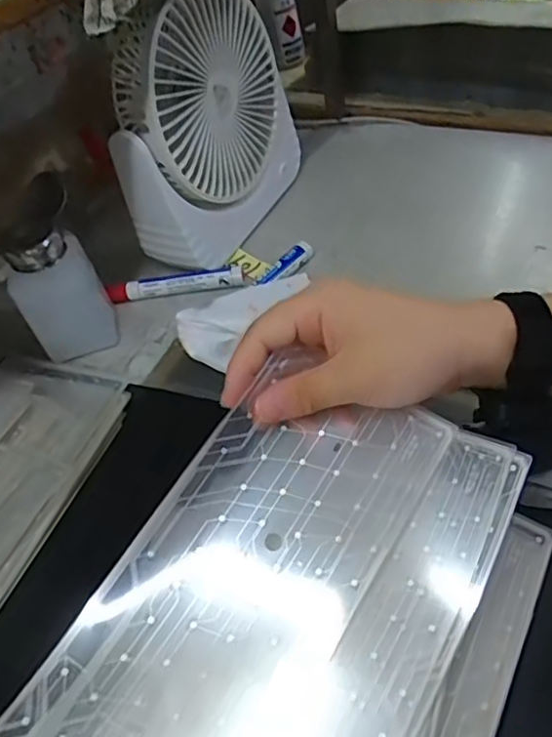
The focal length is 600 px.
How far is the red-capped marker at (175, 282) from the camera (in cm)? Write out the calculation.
Edge pixels: (107, 295), (243, 275)
Real size parallel to the image plane ≈ 11.5 cm
Size in the image = √((243 - 107)² + (295 - 275)²) = 137 px
Distance from the camera = focal length · real size / size in the image = 600 · 11.5 / 137 = 50.4 cm
